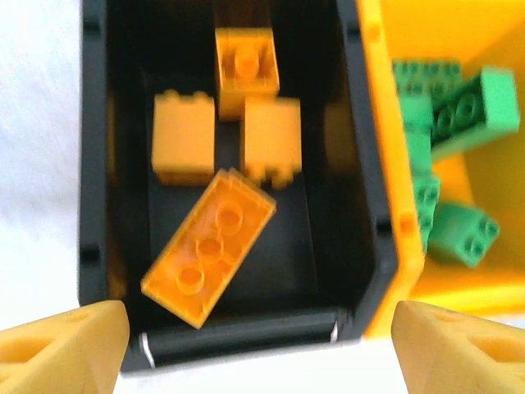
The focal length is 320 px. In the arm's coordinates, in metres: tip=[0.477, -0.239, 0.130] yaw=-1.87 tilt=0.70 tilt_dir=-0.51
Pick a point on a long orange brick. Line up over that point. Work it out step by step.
Long orange brick: pixel (209, 246)
Going straight down, the gripper lands at: (229, 297)
Error right in the picture ≈ -0.013 m
Error up in the picture ≈ 0.025 m
Picture right, in the arm's axes = (cos(yaw), sin(yaw)) = (cos(-1.87), sin(-1.87)) = (-0.295, -0.956)
Picture up, in the arm's axes = (-sin(yaw), cos(yaw)) = (0.956, -0.295)
Move = error right * picture right + error up * picture up = -0.013 * (-0.295, -0.956) + 0.025 * (0.956, -0.295) = (0.028, 0.005) m
New position = tip + move = (0.477, -0.239) + (0.028, 0.005) = (0.505, -0.234) m
Distance to move = sqrt(0.028^2 + 0.005^2) = 0.028 m
Lined up to begin with (within 0.02 m)? 0.028 >= 0.02, so no
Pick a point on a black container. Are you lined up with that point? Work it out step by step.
Black container: pixel (361, 164)
Going straight down, the gripper lands at: (229, 297)
Error right in the picture ≈ 0.047 m
Error up in the picture ≈ 0.056 m
Picture right, in the arm's axes = (cos(yaw), sin(yaw)) = (cos(-1.87), sin(-1.87)) = (-0.295, -0.956)
Picture up, in the arm's axes = (-sin(yaw), cos(yaw)) = (0.956, -0.295)
Move = error right * picture right + error up * picture up = 0.047 * (-0.295, -0.956) + 0.056 * (0.956, -0.295) = (0.040, -0.061) m
New position = tip + move = (0.477, -0.239) + (0.040, -0.061) = (0.517, -0.300) m
Distance to move = sqrt(0.040^2 + (-0.061)^2) = 0.073 m
Lined up (within 0.02 m)? 0.073 >= 0.02, so no
